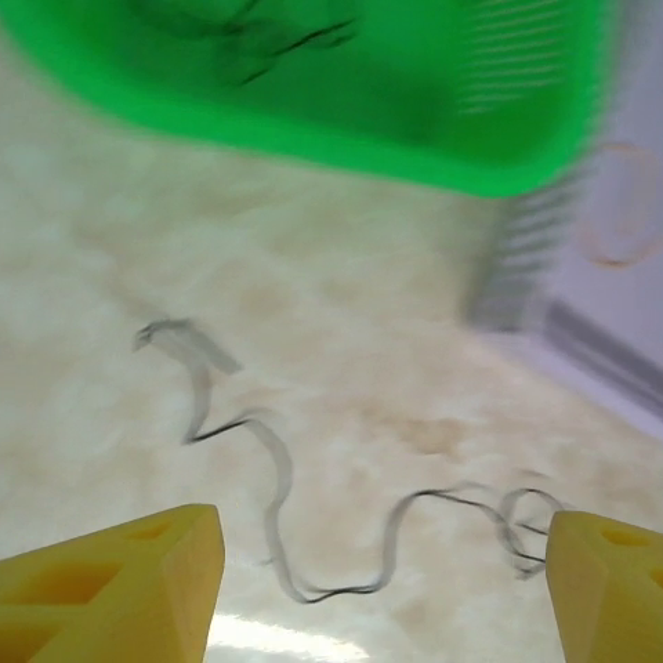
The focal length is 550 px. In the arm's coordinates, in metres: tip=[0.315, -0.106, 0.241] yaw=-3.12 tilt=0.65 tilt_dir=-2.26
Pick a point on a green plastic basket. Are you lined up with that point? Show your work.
Green plastic basket: pixel (466, 95)
Spot straight below the gripper: (204, 406)
Gap right in the picture ≈ 0.143 m
Gap up in the picture ≈ 0.184 m
Picture right, in the arm's axes = (cos(yaw), sin(yaw)) = (cos(-3.12), sin(-3.12)) = (-1.000, -0.022)
Picture up, in the arm's axes = (-sin(yaw), cos(yaw)) = (0.022, -1.000)
Move = gap right × picture right + gap up × picture up = 0.143 × (-1.000, -0.022) + 0.184 × (0.022, -1.000) = (-0.139, -0.187) m
Target = tip + move = (0.315, -0.106) + (-0.139, -0.187) = (0.176, -0.293) m
Length of the move = √((-0.139)² + (-0.187)²) = 0.233 m
Lined up (within 0.02 m)? 0.233 ≥ 0.02, so no
